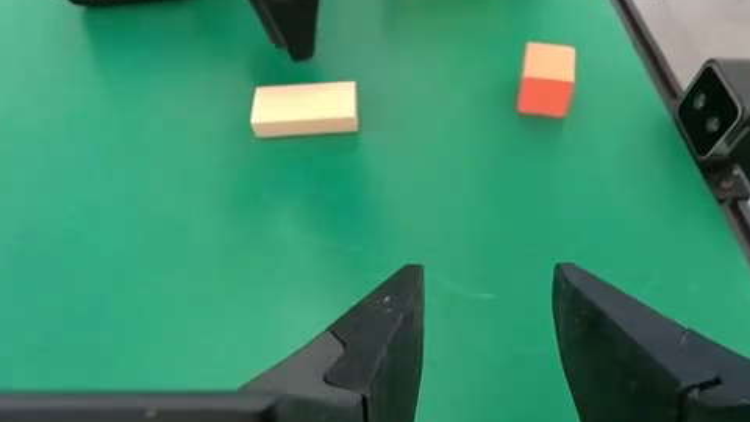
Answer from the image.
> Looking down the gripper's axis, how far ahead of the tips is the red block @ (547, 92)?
20.3 cm
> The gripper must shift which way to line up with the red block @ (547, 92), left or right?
right
